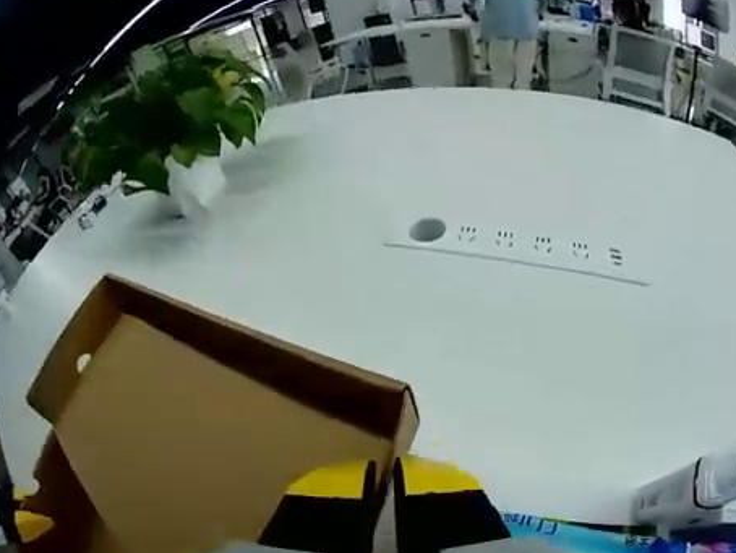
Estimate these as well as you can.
[INFO] est. distance the surface at (268, 47) to the surface at (184, 263): 5714 mm
[INFO] additional distance the surface at (438, 64) beyond the surface at (435, 360): 2153 mm
[INFO] farther one between the surface at (184, 263) and the surface at (448, 302): the surface at (184, 263)
[INFO] real distance the surface at (457, 143) to the surface at (438, 64): 2503 mm
[INFO] camera range to the surface at (457, 143): 515 mm
[INFO] the surface at (595, 359) depth value: 227 mm
[INFO] the surface at (595, 359) → the surface at (435, 360) length: 136 mm
[INFO] measured depth of the surface at (268, 47): 4538 mm
